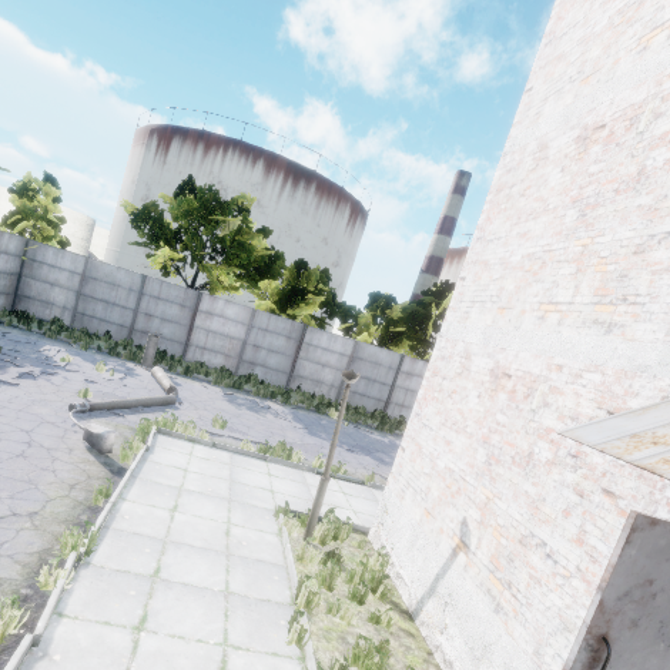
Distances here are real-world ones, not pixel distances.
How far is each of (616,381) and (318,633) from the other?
474 cm

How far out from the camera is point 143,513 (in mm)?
7192

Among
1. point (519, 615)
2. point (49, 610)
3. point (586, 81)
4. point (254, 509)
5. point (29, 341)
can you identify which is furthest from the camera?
point (29, 341)

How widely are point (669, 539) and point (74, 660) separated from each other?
5.23 m

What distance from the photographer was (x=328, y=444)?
631 inches

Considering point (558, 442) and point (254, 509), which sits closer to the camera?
point (558, 442)

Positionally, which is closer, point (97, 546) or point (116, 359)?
point (97, 546)

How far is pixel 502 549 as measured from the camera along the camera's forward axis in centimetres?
569

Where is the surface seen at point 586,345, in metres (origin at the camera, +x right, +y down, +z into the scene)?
(2.88, 0.16, 5.63)

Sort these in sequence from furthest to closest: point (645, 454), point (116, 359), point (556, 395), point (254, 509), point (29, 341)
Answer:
point (116, 359)
point (29, 341)
point (254, 509)
point (556, 395)
point (645, 454)

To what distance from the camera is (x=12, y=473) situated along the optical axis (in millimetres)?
7001

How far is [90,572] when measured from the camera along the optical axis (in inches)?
211

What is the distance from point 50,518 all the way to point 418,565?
5784mm

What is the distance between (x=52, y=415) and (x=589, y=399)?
10.7 meters

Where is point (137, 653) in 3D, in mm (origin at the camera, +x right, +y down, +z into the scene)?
(-2117, 3420, 4394)

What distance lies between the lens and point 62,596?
188 inches

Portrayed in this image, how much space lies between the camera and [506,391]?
6.71m

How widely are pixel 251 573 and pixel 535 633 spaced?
386 centimetres

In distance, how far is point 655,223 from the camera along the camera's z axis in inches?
211

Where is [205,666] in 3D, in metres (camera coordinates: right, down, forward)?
(-1.42, 3.64, 4.56)

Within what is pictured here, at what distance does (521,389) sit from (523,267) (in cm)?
201

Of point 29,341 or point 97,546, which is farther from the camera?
point 29,341

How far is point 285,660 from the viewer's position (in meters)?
5.06
